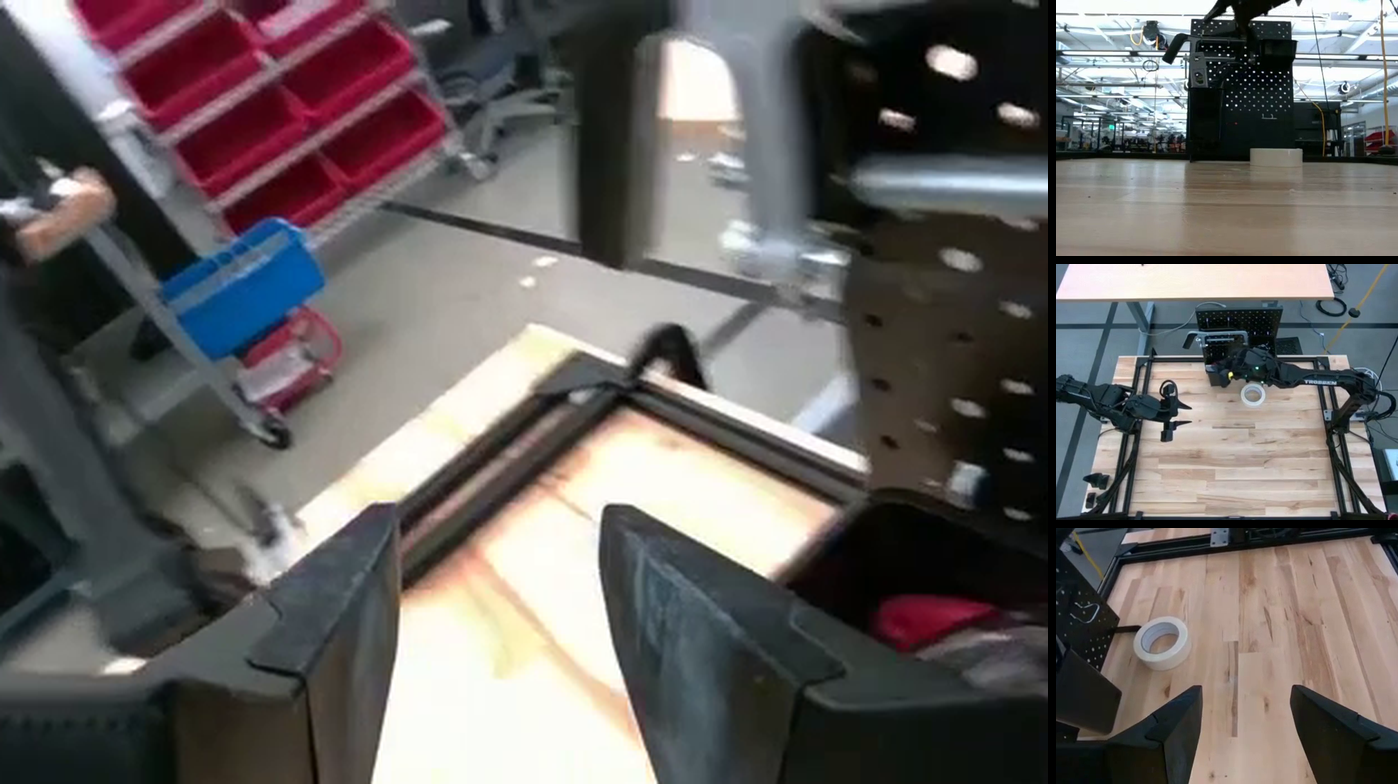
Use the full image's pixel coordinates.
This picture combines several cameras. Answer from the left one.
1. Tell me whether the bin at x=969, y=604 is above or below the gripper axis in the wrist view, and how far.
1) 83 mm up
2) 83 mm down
2) 83 mm down
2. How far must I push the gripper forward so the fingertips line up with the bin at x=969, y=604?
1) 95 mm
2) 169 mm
1) 95 mm
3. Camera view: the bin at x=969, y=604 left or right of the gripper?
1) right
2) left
1) right
